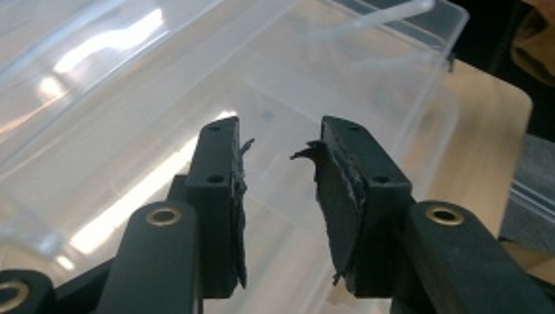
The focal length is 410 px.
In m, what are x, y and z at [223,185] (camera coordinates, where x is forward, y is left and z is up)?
(0.080, 0.011, -0.006)

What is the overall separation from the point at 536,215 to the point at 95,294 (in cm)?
143.6

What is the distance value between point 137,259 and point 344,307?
0.293 m

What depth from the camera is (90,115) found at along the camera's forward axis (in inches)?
15.54

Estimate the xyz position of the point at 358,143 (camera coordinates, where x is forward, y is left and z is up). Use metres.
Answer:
(0.098, -0.019, 0.003)

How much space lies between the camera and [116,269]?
0.061 metres

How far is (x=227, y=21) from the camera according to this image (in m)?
0.529

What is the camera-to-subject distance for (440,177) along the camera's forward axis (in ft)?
1.421

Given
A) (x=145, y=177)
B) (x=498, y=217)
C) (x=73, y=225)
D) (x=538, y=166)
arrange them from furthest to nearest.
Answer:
(x=538, y=166), (x=498, y=217), (x=145, y=177), (x=73, y=225)

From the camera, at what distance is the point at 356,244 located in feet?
0.278

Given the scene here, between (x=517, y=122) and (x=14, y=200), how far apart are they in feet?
1.781

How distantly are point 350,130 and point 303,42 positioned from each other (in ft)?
1.471

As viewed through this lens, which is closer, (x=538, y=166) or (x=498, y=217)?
(x=498, y=217)

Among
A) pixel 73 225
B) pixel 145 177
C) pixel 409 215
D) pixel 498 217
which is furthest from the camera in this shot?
pixel 498 217

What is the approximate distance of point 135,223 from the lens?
0.233 feet

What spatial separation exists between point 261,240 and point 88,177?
0.529ft

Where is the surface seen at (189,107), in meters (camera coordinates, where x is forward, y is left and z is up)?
(0.427, 0.093, 0.052)

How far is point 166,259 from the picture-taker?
0.063 m

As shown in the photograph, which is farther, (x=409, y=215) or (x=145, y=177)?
(x=145, y=177)

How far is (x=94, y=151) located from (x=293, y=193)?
18.8 centimetres

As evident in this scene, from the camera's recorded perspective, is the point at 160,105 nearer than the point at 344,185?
No

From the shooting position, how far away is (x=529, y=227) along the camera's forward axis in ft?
4.019

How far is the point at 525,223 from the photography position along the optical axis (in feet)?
4.044
